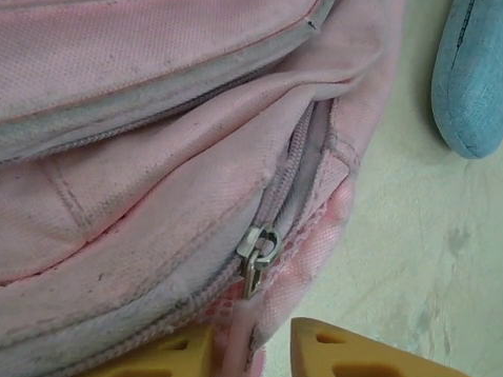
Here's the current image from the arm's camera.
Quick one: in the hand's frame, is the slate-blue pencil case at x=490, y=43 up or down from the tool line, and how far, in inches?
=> Move the gripper 1.8 in up.
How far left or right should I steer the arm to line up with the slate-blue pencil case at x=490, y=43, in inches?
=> 4.9 in right, approximately.
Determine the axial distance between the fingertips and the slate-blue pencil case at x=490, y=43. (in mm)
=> 161 mm.
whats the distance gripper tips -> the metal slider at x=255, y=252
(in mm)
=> Close to 25 mm.
